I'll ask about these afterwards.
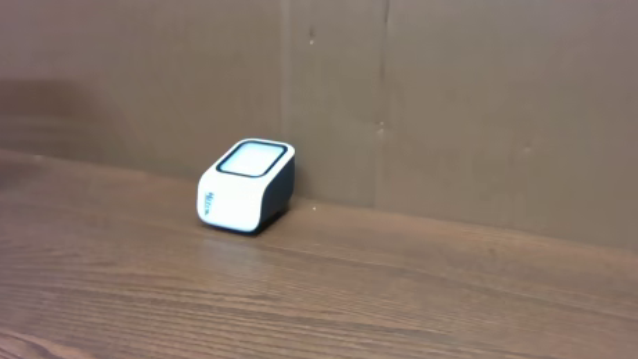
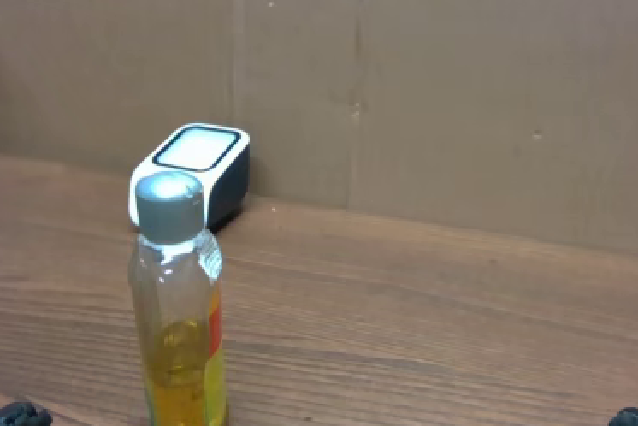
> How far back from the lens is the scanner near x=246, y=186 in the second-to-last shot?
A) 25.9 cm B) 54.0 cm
B
